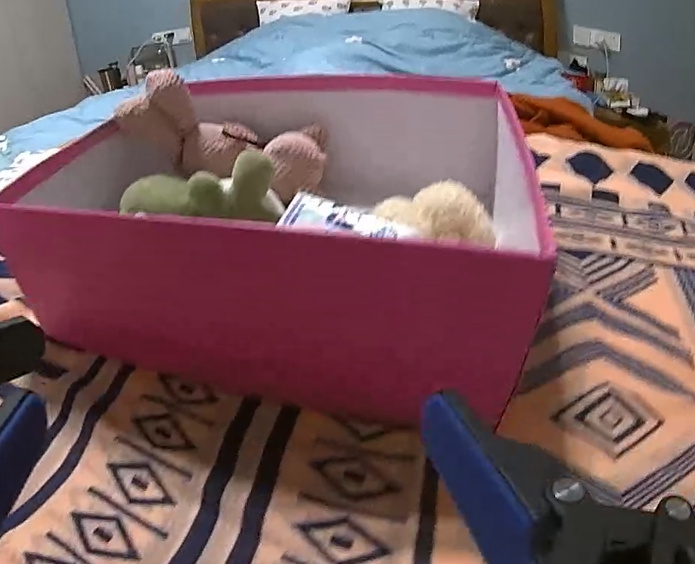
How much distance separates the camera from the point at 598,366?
0.240m

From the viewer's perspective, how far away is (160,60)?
205.0 cm

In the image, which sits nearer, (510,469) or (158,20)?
(510,469)

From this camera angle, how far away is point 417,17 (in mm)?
1592

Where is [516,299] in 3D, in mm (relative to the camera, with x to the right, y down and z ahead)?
(61, 6, 159)

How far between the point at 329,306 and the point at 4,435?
12.6 centimetres

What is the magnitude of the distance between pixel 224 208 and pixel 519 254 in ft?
0.678

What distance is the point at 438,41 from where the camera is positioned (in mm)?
1504

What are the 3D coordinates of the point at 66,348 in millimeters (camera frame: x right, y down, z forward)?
(-176, 44, 256)

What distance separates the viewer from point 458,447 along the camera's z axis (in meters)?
0.094

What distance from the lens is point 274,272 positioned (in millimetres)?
176

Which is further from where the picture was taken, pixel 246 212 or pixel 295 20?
pixel 295 20

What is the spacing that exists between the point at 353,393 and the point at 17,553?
177 millimetres

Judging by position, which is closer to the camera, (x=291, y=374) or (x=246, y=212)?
(x=291, y=374)

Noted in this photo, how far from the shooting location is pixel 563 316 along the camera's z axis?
0.274 meters

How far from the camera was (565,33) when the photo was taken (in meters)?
1.660

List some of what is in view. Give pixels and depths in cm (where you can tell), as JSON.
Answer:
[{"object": "printed packet", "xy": [334, 221]}, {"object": "pink box", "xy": [273, 311], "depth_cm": 19.0}, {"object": "pink knitted plush", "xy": [228, 141], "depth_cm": 34.1}, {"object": "cream plush", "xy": [447, 212], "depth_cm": 30.1}, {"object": "orange patterned blanket", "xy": [251, 546], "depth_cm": 16.9}, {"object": "green plush", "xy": [206, 193], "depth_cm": 29.3}]

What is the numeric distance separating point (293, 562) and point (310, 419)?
2.94 inches
